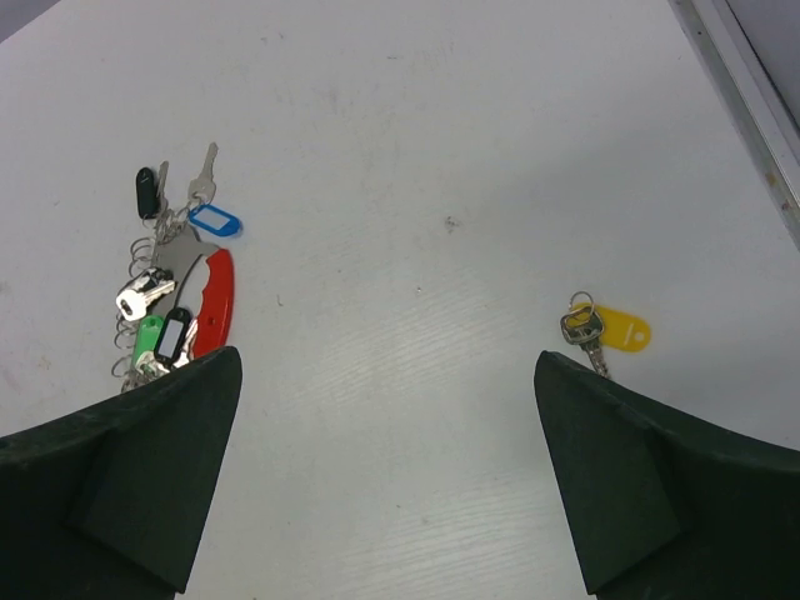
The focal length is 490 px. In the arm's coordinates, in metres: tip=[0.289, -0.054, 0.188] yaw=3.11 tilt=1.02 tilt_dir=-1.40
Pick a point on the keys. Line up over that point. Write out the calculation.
Keys: at (161, 275)
Going straight down, the gripper lands at: (483, 359)
Error right in the picture ≈ -0.268 m
Error up in the picture ≈ 0.069 m
Picture right, in the arm's axes = (cos(yaw), sin(yaw)) = (cos(3.11), sin(3.11)) = (-1.000, 0.032)
Picture up, in the arm's axes = (-sin(yaw), cos(yaw)) = (-0.032, -1.000)
Move = error right × picture right + error up × picture up = -0.268 × (-1.000, 0.032) + 0.069 × (-0.032, -1.000) = (0.266, -0.078) m
Goal = tip + move = (0.289, -0.054) + (0.266, -0.078) = (0.555, -0.132) m
Length of the move = √(0.266² + (-0.078)²) = 0.277 m
Already lined up (within 0.02 m)? 0.277 ≥ 0.02, so no
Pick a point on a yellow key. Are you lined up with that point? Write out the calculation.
Yellow key: at (600, 329)
Going straight down, the gripper lands at: (483, 359)
Error right in the picture ≈ 0.073 m
Error up in the picture ≈ 0.018 m
Picture right, in the arm's axes = (cos(yaw), sin(yaw)) = (cos(3.11), sin(3.11)) = (-1.000, 0.032)
Picture up, in the arm's axes = (-sin(yaw), cos(yaw)) = (-0.032, -1.000)
Move = error right × picture right + error up × picture up = 0.073 × (-1.000, 0.032) + 0.018 × (-0.032, -1.000) = (-0.074, -0.016) m
Goal = tip + move = (0.289, -0.054) + (-0.074, -0.016) = (0.215, -0.070) m
Length of the move = √((-0.074)² + (-0.016)²) = 0.076 m
Lined up (within 0.02 m)? 0.076 ≥ 0.02, so no
